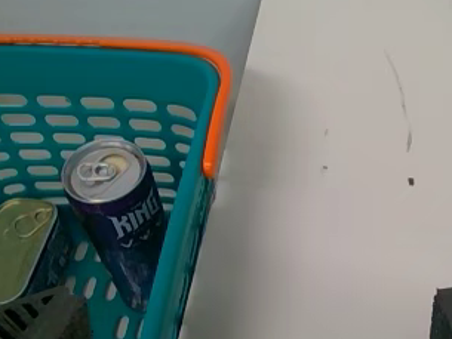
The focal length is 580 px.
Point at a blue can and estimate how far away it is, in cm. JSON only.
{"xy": [108, 178], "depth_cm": 37.0}
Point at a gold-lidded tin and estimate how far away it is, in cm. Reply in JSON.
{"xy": [22, 252], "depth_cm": 46.8}
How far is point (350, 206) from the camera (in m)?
0.375
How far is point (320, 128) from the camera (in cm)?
41.2
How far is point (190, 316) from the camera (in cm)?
33.3
